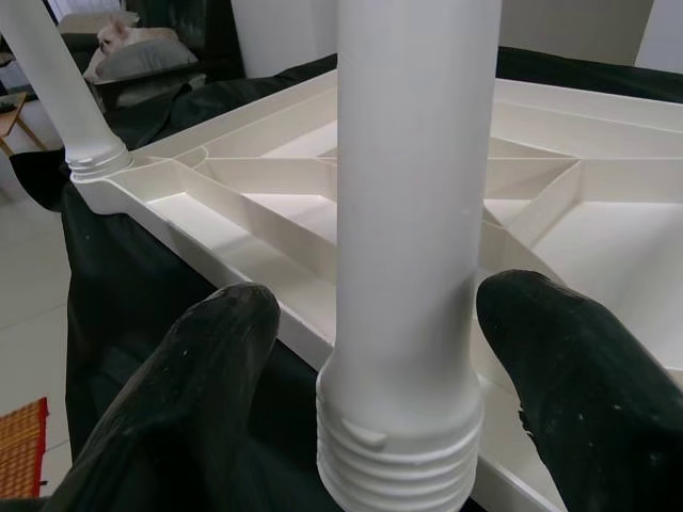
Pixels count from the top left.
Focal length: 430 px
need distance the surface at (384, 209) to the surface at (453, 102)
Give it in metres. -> Approximately 0.023 m.
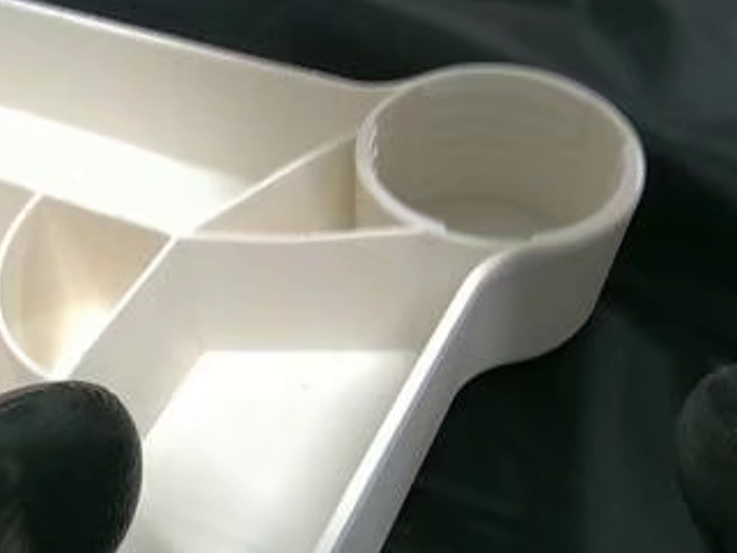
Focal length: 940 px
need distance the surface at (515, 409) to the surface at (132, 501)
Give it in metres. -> Approximately 0.088 m.
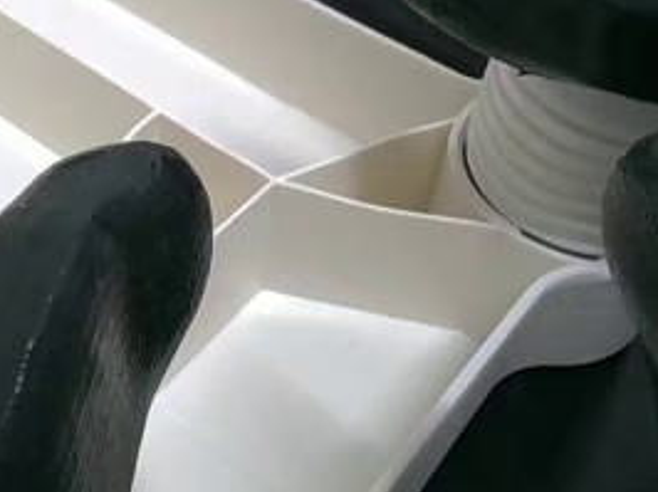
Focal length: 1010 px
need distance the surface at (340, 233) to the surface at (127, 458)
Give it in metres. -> Approximately 0.113 m.
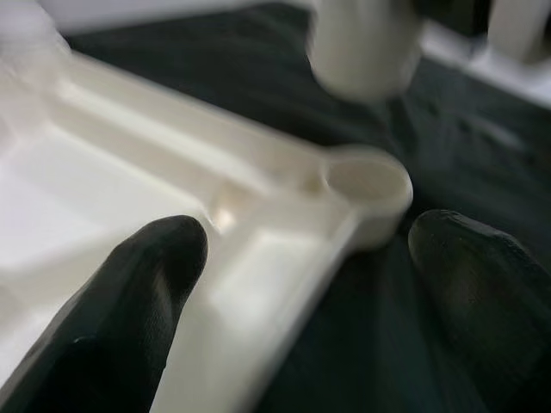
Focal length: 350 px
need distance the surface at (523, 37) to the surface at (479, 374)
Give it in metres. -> Approximately 0.071 m.
